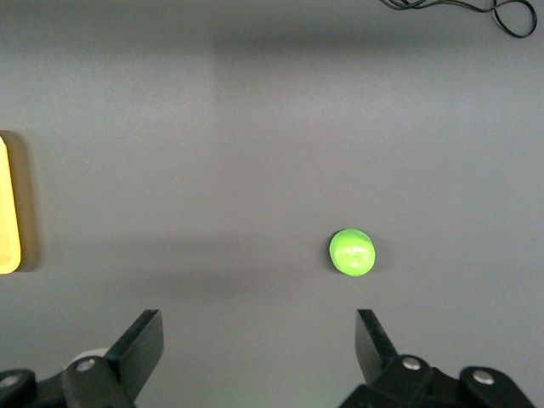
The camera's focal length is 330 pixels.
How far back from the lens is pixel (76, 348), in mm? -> 658 mm
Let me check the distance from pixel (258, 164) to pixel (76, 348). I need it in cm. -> 52 cm
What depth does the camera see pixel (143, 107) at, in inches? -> 22 in
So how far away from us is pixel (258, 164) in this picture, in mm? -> 578 mm
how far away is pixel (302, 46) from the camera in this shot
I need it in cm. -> 54 cm
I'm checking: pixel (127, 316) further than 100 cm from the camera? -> no
